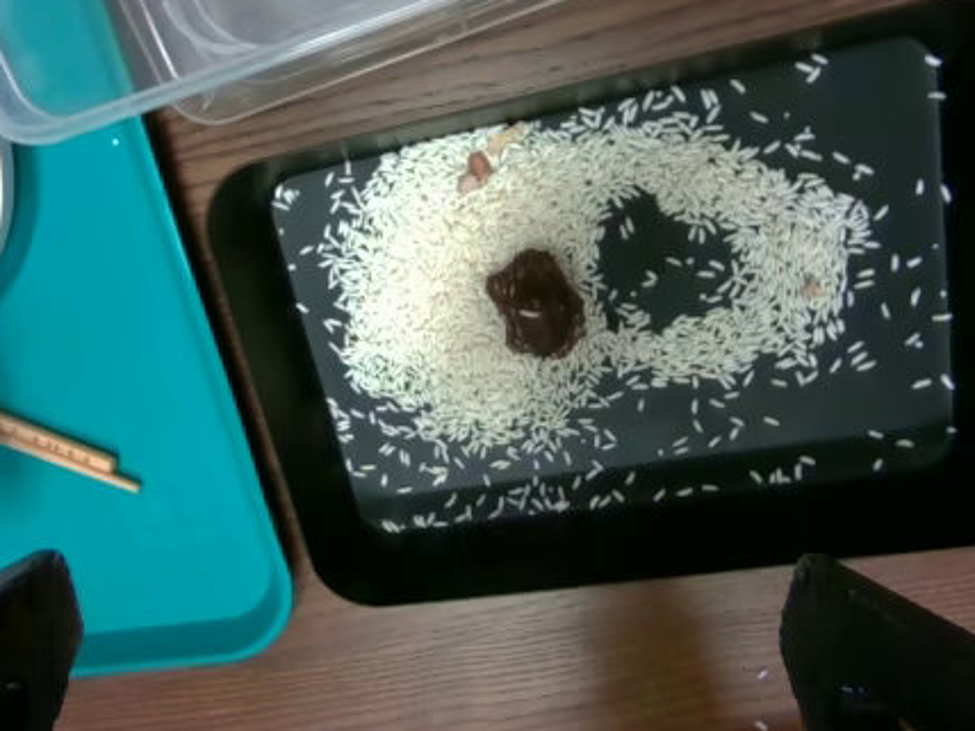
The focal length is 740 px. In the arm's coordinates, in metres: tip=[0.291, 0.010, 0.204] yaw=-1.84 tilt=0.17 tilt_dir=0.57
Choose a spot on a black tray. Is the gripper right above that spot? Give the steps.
Black tray: at (957, 493)
Going straight down, the gripper lands at: (497, 250)
Error right in the image ≈ 0.182 m
Error up in the image ≈ -0.089 m
Image right, in the arm's axes = (cos(yaw), sin(yaw)) = (cos(-1.84), sin(-1.84)) = (-0.266, -0.964)
Image up, in the arm's axes = (-sin(yaw), cos(yaw)) = (0.964, -0.266)
Move = error right * image right + error up * image up = 0.182 * (-0.266, -0.964) + (-0.089) * (0.964, -0.266) = (-0.134, -0.152) m
Target = tip + move = (0.291, 0.010) + (-0.134, -0.152) = (0.157, -0.142) m
Distance to move = sqrt((-0.134)^2 + (-0.152)^2) = 0.203 m
Lined up (within 0.02 m)? 0.203 >= 0.02, so no
